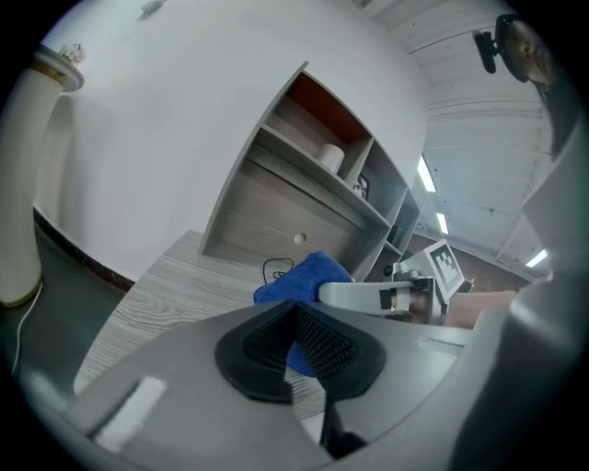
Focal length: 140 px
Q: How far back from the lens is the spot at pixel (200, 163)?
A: About 14.3 inches
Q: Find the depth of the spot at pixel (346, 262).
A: About 26.8 inches
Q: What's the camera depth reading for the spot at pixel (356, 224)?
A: About 24.4 inches
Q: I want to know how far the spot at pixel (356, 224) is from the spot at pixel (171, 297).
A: About 26.8 inches
